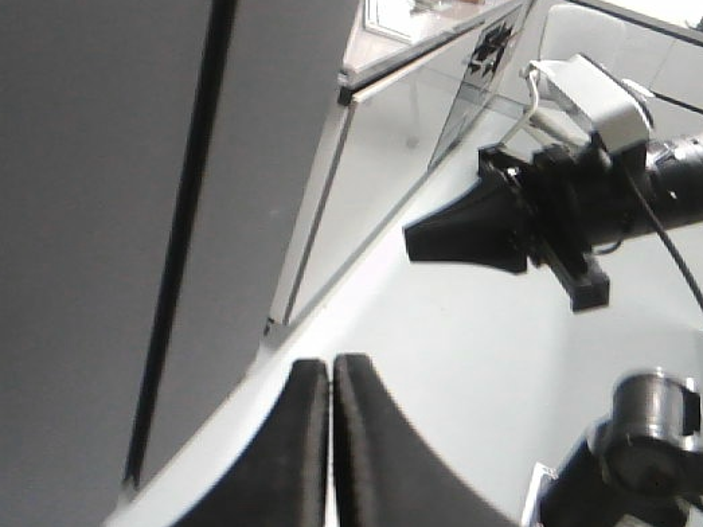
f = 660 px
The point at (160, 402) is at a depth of 48.0 in.
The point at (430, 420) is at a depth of 69.5 in.
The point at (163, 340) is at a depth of 44.3 in.
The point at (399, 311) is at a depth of 84.2 in.
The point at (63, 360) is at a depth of 32.9 in.
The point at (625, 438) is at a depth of 19.2 in.
